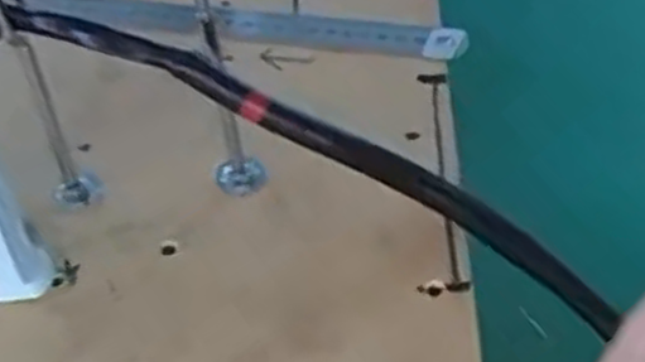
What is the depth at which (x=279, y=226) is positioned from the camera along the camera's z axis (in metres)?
0.443

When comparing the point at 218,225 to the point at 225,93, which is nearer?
the point at 225,93

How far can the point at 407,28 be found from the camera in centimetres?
53.3

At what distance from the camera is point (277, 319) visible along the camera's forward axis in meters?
0.403

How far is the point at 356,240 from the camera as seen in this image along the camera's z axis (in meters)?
0.432

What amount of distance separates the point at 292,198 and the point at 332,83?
0.322 ft

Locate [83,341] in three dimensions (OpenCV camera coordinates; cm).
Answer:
(-9.9, 6.7, 40.4)

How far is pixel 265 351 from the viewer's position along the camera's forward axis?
0.392m

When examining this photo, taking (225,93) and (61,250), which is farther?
(61,250)

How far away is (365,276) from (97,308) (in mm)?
115

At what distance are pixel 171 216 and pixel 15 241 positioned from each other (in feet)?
0.238

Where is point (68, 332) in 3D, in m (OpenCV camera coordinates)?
(-0.107, 0.064, 0.410)

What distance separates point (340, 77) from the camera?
52.8cm

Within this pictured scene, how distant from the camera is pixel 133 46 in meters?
0.395

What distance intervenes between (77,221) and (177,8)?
0.598 ft

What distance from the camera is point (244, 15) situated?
0.565 meters

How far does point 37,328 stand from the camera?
41.5 centimetres

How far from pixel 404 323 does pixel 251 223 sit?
0.092 metres

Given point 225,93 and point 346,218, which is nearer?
point 225,93

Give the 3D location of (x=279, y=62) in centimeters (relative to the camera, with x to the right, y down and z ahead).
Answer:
(-2.4, -6.5, 53.3)

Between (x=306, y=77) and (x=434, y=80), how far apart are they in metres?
0.071
